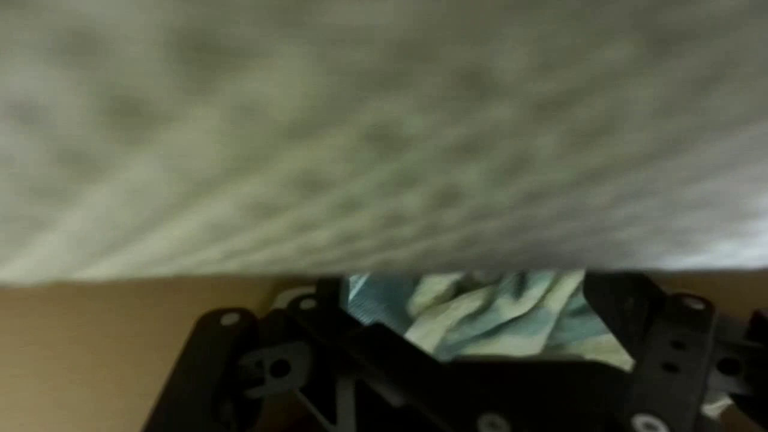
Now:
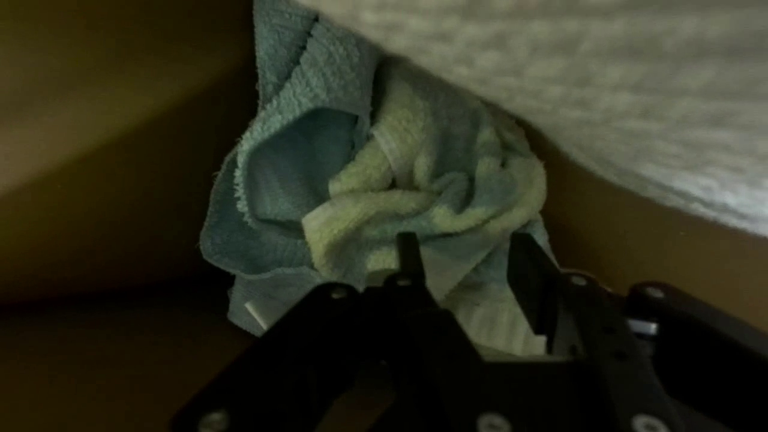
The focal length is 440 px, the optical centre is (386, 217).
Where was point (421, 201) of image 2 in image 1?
[485, 296]
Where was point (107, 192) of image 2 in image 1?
hidden
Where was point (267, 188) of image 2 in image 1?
hidden
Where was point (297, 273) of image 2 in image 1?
hidden
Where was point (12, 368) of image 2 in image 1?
out of view
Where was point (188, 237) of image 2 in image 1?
hidden
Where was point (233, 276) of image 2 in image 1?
hidden
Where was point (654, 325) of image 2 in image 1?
on the gripper
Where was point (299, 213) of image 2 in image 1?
hidden
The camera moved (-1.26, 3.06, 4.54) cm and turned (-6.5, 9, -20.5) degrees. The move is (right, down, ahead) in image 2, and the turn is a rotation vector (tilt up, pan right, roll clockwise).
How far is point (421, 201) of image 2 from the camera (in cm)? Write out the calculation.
Same point in image 1: (485, 296)
Lens distortion: small
Without the rotation = (485, 296) rotated by (6.5, -9, 20.5) degrees = (391, 262)
Disparity in y = 262 − 201 = 61 px
Pixels from centre = 262 − 217 = 45 px
Depth = (focal length × move down − pixels from centre × move ahead) / disparity = (440 × 3.06 − 45 × 4.54) / 61 = (1346.4 − 204.3) / 61 = 1142.1 / 61 = 18.7 cm
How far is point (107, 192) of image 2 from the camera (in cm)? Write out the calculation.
Same point in image 1: hidden, so can't triangulate
Depth ≈ 20.1 cm
